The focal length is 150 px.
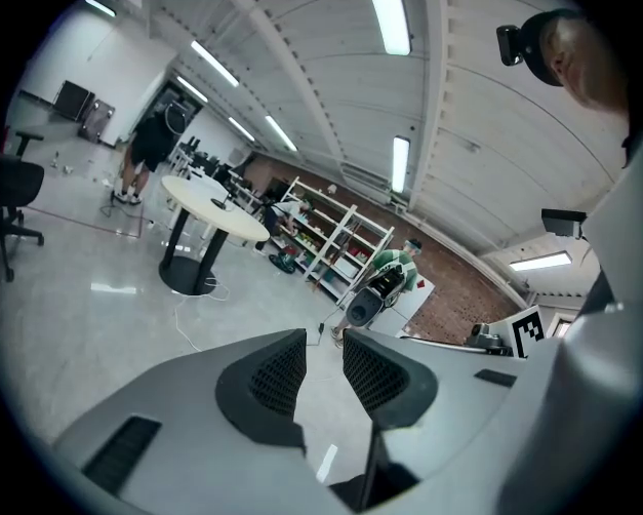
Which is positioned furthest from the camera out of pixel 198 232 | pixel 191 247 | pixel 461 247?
pixel 461 247

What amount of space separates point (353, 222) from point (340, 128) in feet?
6.892

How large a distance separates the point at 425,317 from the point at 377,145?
3660 mm

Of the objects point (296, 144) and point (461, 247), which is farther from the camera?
point (296, 144)

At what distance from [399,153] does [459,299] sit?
129.85 inches

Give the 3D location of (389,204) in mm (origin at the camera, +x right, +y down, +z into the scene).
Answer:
(1646, -1285, 3474)

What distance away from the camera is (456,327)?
2.674 metres

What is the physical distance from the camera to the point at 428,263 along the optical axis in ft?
10.292

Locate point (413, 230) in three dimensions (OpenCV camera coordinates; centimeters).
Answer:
(220.3, -64.5, 334.4)

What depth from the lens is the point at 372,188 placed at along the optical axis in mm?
3229

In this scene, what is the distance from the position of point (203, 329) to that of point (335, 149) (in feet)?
12.483

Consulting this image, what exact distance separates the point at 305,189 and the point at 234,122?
3.480 metres

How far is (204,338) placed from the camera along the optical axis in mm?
843

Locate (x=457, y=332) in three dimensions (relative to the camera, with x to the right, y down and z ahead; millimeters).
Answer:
(3097, 1736, 2646)

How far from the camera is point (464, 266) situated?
2791mm

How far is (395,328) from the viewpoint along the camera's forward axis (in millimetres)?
2688

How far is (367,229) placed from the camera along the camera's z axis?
12.290ft

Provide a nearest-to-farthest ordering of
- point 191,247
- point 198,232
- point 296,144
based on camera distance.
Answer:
point 191,247 → point 198,232 → point 296,144

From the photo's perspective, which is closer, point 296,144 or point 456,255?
point 456,255

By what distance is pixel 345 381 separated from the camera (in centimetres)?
128.6

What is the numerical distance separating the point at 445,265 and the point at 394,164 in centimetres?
255.6

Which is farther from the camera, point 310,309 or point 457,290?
point 457,290

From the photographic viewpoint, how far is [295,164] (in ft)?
16.021
